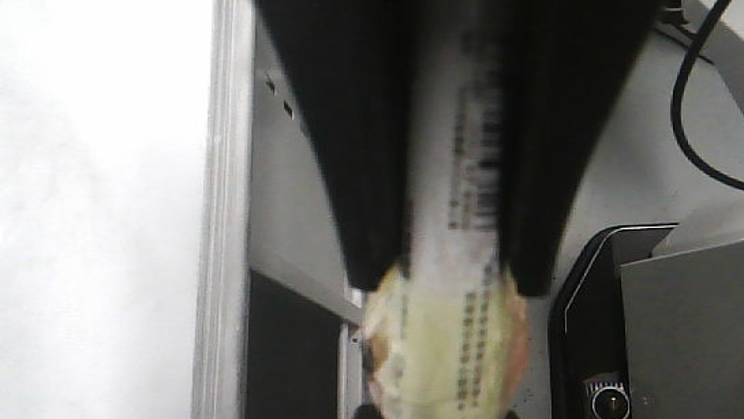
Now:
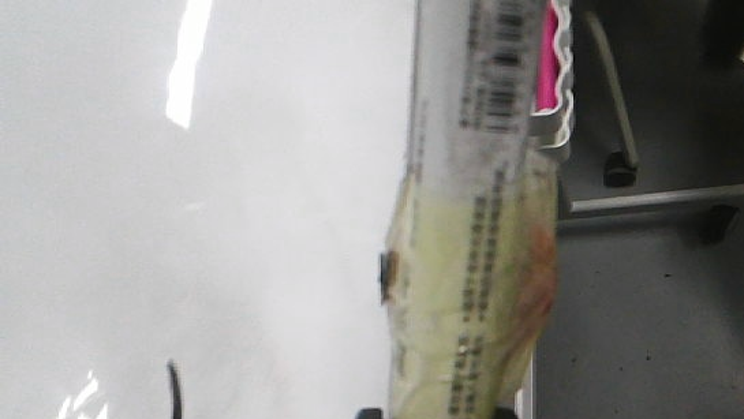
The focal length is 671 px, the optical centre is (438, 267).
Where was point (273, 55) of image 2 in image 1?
out of view
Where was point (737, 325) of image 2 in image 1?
hidden
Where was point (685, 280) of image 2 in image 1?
hidden
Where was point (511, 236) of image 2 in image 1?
moved
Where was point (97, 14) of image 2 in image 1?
out of view
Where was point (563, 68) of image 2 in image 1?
out of view
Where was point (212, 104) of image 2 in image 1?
out of view
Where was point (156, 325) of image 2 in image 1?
out of view
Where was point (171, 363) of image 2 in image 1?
out of view
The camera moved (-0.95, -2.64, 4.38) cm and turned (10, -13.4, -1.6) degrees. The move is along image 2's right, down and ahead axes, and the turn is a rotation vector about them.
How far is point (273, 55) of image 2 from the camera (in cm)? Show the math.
Same point in image 1: out of view, so can't triangulate
Depth by eye ≈ 27.3 cm
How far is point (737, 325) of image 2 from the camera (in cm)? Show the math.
Same point in image 1: hidden, so can't triangulate
Depth by eye ≈ 105.4 cm
